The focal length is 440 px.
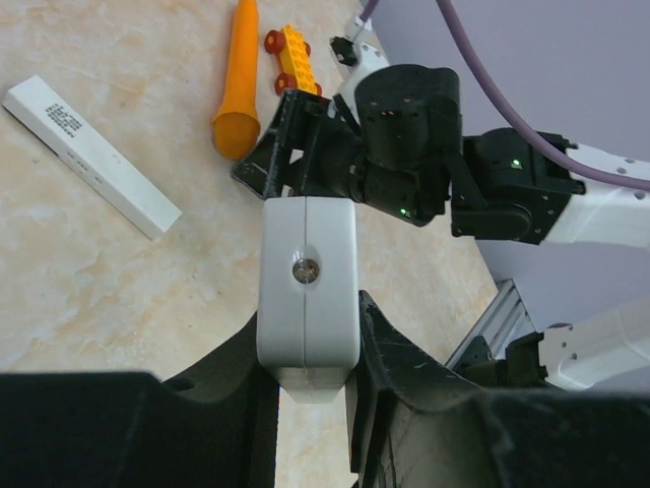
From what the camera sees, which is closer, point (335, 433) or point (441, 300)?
point (335, 433)

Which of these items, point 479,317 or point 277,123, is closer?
point 277,123

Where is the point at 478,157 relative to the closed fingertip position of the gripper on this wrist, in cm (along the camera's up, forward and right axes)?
(8.4, 17.9, 11.6)

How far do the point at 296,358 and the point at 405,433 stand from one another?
0.091 ft

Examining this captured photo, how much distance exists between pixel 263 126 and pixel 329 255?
467mm

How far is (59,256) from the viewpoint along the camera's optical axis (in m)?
0.33

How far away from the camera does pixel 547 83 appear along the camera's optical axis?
72.7cm

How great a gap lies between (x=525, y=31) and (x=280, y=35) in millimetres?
426

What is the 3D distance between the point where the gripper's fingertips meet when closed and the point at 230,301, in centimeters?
28.7

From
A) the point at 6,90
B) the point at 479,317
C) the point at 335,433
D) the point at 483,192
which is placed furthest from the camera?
the point at 479,317

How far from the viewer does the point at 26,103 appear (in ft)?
1.05

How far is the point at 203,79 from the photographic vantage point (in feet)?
1.59

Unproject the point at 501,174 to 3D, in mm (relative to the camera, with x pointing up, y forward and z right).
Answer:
(49, 309, 124)

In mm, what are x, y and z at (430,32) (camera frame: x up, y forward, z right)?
(392, 810, 194)

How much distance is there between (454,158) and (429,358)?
0.25 metres

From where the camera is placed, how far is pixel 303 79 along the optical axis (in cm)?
56.3

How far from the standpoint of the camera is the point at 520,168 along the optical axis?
0.31 metres

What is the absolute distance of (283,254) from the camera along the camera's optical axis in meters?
0.09

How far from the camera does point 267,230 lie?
9.2cm

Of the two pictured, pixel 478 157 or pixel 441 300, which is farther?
pixel 441 300

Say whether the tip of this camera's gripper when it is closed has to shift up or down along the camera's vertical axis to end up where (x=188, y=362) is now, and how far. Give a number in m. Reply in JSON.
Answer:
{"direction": "down", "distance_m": 0.082}

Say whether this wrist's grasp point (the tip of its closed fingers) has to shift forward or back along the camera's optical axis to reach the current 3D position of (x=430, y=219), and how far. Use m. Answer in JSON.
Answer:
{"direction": "forward", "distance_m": 0.210}

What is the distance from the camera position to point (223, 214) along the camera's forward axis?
17.55 inches

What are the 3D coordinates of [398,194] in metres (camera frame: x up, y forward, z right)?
(0.038, 0.341, 0.057)

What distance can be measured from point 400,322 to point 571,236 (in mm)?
301

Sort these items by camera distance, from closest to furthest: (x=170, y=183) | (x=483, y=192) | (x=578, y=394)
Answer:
(x=578, y=394)
(x=483, y=192)
(x=170, y=183)

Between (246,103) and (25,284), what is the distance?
0.870 feet
